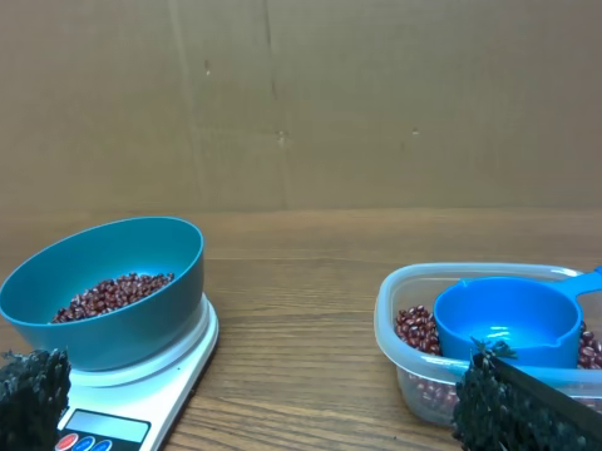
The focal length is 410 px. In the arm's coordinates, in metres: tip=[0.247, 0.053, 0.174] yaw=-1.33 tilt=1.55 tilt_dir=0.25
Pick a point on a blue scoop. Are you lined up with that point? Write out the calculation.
Blue scoop: pixel (518, 311)
Going straight down, the gripper lands: below the picture
Error right in the picture ≈ 0.169 m
Error up in the picture ≈ 0.174 m
Picture right, in the arm's axes = (cos(yaw), sin(yaw)) = (cos(-1.33), sin(-1.33)) = (0.238, -0.971)
Picture up, in the arm's axes = (-sin(yaw), cos(yaw)) = (0.971, 0.238)
Move = error right * picture right + error up * picture up = 0.169 * (0.238, -0.971) + 0.174 * (0.971, 0.238) = (0.209, -0.123) m
Goal = tip + move = (0.247, 0.053) + (0.209, -0.123) = (0.456, -0.070) m
Length of the move = sqrt(0.209^2 + (-0.123)^2) = 0.243 m
Lined up (within 0.02 m)? 0.243 >= 0.02, so no
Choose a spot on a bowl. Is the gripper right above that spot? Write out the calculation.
Bowl: pixel (151, 246)
Going straight down, the gripper lands: below the picture
Error right in the picture ≈ -0.139 m
Error up in the picture ≈ 0.297 m
Picture right, in the arm's axes = (cos(yaw), sin(yaw)) = (cos(-1.33), sin(-1.33)) = (0.238, -0.971)
Picture up, in the arm's axes = (-sin(yaw), cos(yaw)) = (0.971, 0.238)
Move = error right * picture right + error up * picture up = -0.139 * (0.238, -0.971) + 0.297 * (0.971, 0.238) = (0.255, 0.206) m
Goal = tip + move = (0.247, 0.053) + (0.255, 0.206) = (0.502, 0.259) m
Length of the move = sqrt(0.255^2 + 0.206^2) = 0.328 m
Lined up (within 0.02 m)? 0.328 >= 0.02, so no
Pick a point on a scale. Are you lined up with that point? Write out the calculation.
Scale: pixel (128, 400)
Going straight down, the gripper lands: below the picture
Error right in the picture ≈ -0.129 m
Error up in the picture ≈ 0.147 m
Picture right, in the arm's axes = (cos(yaw), sin(yaw)) = (cos(-1.33), sin(-1.33)) = (0.238, -0.971)
Picture up, in the arm's axes = (-sin(yaw), cos(yaw)) = (0.971, 0.238)
Move = error right * picture right + error up * picture up = -0.129 * (0.238, -0.971) + 0.147 * (0.971, 0.238) = (0.112, 0.160) m
Goal = tip + move = (0.247, 0.053) + (0.112, 0.160) = (0.359, 0.213) m
Length of the move = sqrt(0.112^2 + 0.160^2) = 0.195 m
Lined up (within 0.02 m)? 0.195 >= 0.02, so no
